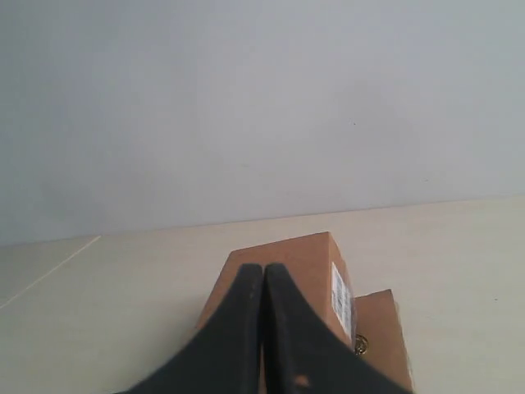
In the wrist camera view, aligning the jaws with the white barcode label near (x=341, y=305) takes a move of 8 centimetres right and 18 centimetres down.
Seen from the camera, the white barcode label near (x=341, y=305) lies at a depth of 40 centimetres.
